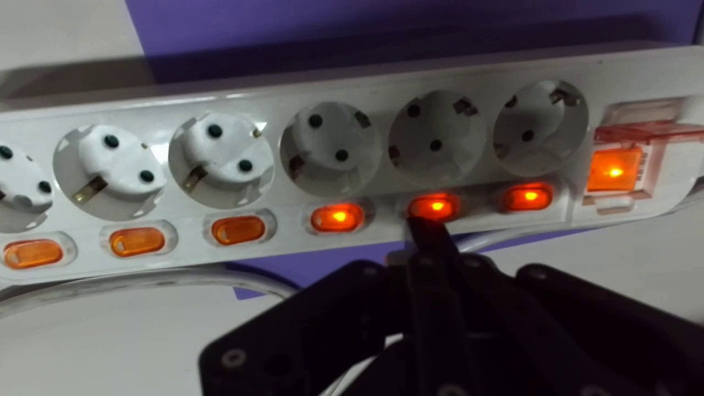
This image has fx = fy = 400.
sensor-to-purple sheet @ <385, 22> distance ... 18 cm
width (the main switch @ <615, 170>) ... 2 cm
the white power strip @ <286, 242> z-depth ... 18 cm
the main switch @ <615, 170> distance from the purple sheet @ <385, 22> ... 12 cm
